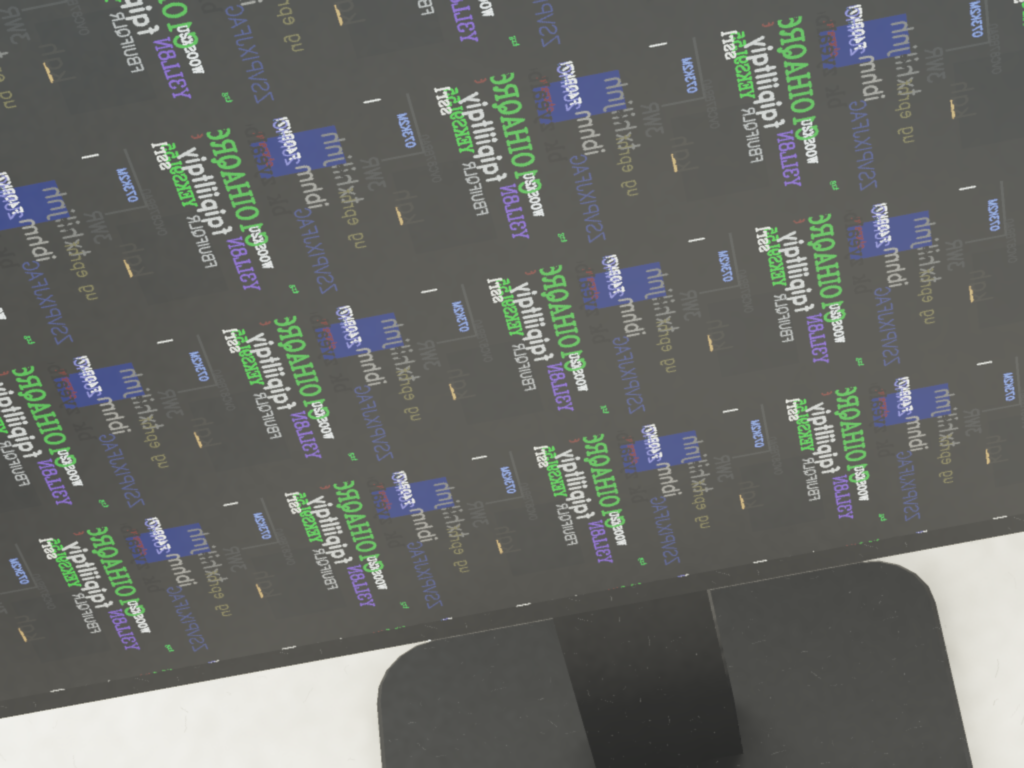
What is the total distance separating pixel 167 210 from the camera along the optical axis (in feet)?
3.001

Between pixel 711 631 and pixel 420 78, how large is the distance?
0.305 m

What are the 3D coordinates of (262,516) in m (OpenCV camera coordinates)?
(-0.082, 0.043, 1.026)

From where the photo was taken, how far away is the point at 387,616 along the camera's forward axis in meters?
1.074

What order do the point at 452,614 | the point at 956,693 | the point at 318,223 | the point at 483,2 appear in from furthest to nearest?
the point at 956,693, the point at 452,614, the point at 318,223, the point at 483,2

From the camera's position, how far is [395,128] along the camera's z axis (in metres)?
0.898

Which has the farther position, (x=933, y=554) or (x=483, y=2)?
(x=933, y=554)

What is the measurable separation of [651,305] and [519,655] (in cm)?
29.0

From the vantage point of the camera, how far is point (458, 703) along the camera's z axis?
1213mm

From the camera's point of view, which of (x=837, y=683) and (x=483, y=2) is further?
(x=837, y=683)

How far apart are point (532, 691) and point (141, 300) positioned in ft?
1.071

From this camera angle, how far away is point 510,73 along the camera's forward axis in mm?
886

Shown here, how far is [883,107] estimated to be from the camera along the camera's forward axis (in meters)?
0.910

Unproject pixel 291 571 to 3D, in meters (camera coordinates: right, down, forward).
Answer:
(-0.074, 0.063, 1.050)

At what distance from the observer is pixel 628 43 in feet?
2.892

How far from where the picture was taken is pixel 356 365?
3.196ft

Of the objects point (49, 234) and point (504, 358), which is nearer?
point (49, 234)

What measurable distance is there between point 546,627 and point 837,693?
0.393 ft

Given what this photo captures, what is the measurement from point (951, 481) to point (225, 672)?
0.849 feet

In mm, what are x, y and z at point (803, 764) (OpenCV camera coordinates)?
(108, 142, 1168)

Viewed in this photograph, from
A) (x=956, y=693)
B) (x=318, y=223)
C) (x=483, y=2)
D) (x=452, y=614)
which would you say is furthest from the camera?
(x=956, y=693)

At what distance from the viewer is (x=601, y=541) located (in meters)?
1.053

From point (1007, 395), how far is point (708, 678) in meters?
0.183
